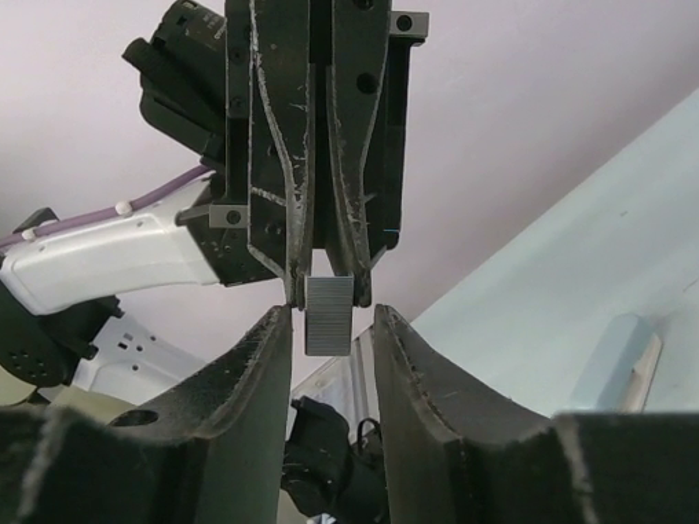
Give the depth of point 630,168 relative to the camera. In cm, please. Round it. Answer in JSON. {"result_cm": 64}
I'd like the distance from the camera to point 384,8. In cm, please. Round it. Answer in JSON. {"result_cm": 19}
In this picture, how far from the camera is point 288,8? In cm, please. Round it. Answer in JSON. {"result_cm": 18}
